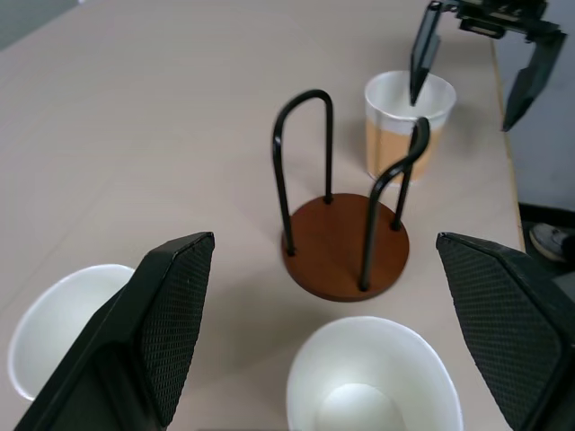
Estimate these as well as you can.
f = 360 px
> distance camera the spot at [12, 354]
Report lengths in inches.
That's 7.1 inches.
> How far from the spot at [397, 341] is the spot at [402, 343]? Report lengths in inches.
The distance is about 0.1 inches.
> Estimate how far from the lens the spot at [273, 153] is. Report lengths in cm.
Maybe 20.7 centimetres.
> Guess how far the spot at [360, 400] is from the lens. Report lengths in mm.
Maybe 218 millimetres.
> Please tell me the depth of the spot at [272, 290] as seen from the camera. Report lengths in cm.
Close to 28.0 centimetres.
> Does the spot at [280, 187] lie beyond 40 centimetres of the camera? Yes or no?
No.
